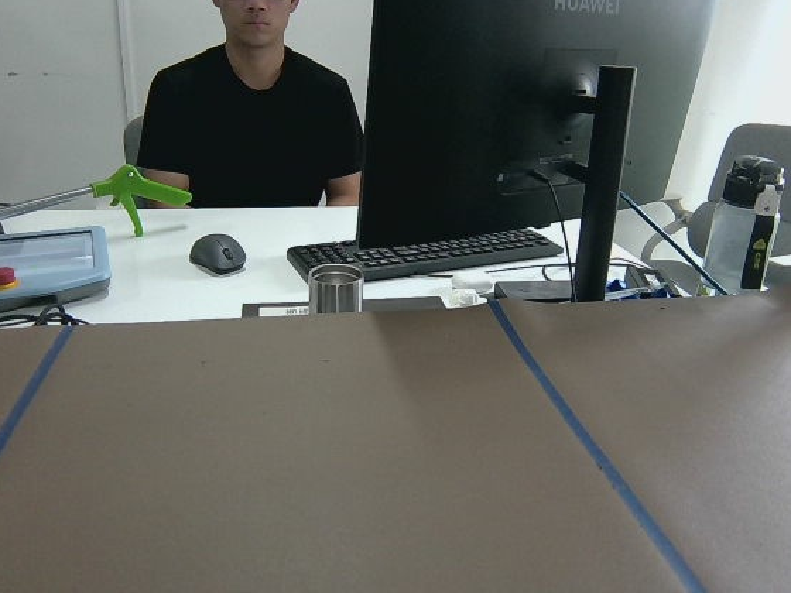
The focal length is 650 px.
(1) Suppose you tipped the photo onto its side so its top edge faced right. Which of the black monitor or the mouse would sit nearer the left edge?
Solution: the mouse
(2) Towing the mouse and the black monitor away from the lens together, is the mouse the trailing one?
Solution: no
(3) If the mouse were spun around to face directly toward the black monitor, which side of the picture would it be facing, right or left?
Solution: right
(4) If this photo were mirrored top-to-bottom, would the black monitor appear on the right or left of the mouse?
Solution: right
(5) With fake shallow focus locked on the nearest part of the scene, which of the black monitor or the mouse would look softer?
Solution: the mouse
